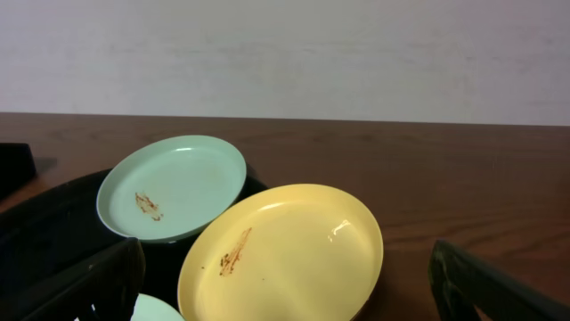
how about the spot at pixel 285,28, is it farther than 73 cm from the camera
No.
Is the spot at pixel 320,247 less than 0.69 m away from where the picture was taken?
Yes.
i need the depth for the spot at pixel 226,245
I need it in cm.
Approximately 29.8 cm.
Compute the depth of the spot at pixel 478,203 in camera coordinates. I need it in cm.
Approximately 35.9 cm.
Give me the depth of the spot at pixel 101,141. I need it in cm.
Approximately 56.3 cm.
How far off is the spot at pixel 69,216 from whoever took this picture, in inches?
Approximately 14.7 in.
